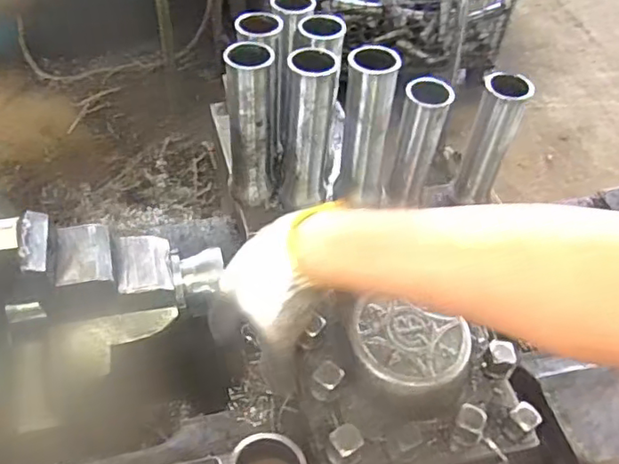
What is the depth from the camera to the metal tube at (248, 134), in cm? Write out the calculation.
Opposite edges: (248, 41), (248, 206)
Real span across the line of sight ≈ 18.3 cm
Span in pixels = 206 - 41 = 165 px
Focal length ≈ 570 px
Distance from the camera = focal length * real span / span in pixels = 570 * 18.3 / 165 = 63.2 cm
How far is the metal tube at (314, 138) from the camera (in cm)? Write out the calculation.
Opposite edges: (314, 48), (306, 208)
Real span across the line of sight ≈ 17.6 cm
Span in pixels = sqrt((314 - 306)^2 + (208 - 48)^2) = 160 px
Distance from the camera = focal length * real span / span in pixels = 570 * 17.6 / 160 = 62.7 cm
